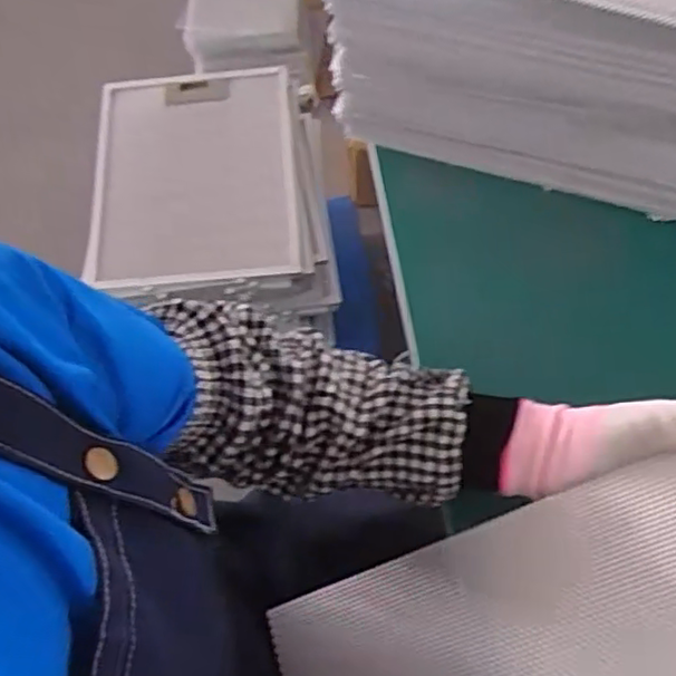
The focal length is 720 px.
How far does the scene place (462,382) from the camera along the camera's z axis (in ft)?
1.574

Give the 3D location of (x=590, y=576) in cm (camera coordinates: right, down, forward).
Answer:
(15.7, 14.8, 44.8)

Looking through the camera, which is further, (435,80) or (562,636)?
(435,80)

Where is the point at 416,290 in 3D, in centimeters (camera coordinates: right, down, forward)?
(8.4, -5.1, 76.3)

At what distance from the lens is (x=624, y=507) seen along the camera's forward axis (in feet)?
1.439

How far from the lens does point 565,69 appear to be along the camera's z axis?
562 millimetres

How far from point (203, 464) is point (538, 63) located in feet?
1.322

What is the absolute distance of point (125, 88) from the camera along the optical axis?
41.19 inches

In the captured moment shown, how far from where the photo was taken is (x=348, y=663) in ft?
1.593

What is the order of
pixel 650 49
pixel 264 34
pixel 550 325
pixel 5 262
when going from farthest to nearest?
1. pixel 264 34
2. pixel 550 325
3. pixel 650 49
4. pixel 5 262

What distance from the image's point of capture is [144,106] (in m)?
1.042

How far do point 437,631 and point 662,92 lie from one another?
42.8cm

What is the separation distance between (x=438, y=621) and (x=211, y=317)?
250 mm

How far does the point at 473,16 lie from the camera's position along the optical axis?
55.7 centimetres

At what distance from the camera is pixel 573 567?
45.2 cm

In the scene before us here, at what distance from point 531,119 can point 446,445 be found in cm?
31.3

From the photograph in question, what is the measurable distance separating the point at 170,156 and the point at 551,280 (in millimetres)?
573

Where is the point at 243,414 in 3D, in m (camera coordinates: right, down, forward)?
(-0.056, 0.046, 0.428)

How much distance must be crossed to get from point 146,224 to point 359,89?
411 millimetres

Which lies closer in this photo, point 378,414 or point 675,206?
point 378,414

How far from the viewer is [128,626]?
0.293 m

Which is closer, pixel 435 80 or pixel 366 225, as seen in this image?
pixel 435 80

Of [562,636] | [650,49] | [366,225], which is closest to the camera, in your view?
[562,636]
